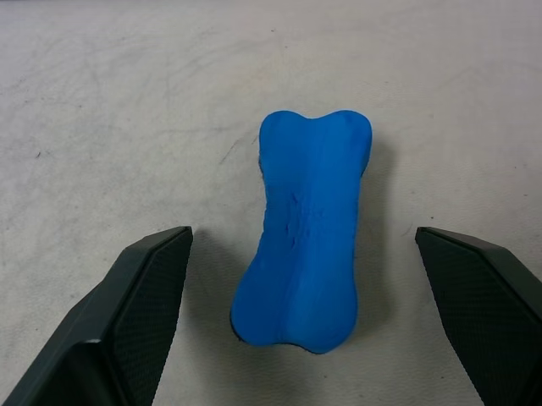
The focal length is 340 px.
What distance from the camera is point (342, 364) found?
91mm

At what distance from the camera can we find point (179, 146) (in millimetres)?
125

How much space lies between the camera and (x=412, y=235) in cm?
10.9

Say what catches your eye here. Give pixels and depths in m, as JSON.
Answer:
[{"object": "blue bone-shaped eraser", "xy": [305, 238], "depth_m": 0.093}]

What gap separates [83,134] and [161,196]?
45 millimetres

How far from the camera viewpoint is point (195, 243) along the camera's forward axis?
11.4cm

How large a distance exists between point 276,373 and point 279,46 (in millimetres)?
127

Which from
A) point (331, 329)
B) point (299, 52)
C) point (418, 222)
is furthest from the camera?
point (299, 52)

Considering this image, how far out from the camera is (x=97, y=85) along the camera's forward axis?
0.14 metres

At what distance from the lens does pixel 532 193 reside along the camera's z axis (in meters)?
0.11

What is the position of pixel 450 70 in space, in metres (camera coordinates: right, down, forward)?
(0.076, -0.055, 0.136)

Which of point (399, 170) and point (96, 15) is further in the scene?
point (96, 15)

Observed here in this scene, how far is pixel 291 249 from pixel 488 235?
0.07 m

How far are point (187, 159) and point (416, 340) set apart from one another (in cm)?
9.4

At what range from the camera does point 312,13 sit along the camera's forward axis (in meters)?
0.15

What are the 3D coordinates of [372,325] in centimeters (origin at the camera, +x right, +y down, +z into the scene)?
(3.0, 3.5, 9.5)

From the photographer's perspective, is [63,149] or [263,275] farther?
[63,149]

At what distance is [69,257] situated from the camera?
0.11 metres
